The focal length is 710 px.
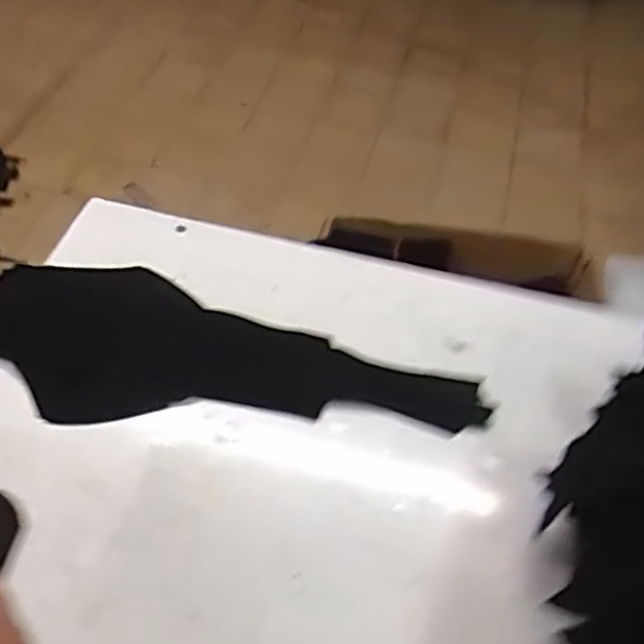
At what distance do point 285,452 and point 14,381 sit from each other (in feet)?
0.829

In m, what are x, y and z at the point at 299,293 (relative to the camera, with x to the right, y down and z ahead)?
(-0.025, -0.027, 0.713)

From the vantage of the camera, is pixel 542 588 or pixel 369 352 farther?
pixel 369 352

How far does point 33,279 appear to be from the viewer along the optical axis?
68.5cm

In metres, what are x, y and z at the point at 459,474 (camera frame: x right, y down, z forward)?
(0.110, 0.127, 0.600)

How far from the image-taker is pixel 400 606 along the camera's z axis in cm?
52.1

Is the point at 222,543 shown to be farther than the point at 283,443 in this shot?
No

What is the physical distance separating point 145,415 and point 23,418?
107mm

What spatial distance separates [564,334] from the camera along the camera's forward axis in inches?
27.06

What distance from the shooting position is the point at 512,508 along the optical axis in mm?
579

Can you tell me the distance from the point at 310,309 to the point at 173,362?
144 mm

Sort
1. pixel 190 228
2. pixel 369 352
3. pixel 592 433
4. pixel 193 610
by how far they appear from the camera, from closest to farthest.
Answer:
pixel 193 610 < pixel 592 433 < pixel 369 352 < pixel 190 228

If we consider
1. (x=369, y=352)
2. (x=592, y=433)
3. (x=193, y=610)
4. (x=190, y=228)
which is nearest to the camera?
(x=193, y=610)

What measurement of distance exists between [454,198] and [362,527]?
2.086 metres

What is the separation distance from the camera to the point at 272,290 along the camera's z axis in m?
0.716

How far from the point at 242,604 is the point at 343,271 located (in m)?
0.346

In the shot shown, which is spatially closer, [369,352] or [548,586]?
[548,586]

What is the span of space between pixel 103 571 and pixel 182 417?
0.482ft

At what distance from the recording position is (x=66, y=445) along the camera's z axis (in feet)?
1.909

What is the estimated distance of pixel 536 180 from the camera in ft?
7.901

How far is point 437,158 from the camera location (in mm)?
2501

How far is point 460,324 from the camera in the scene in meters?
0.700

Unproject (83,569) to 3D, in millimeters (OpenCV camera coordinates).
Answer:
(-184, 191, 519)
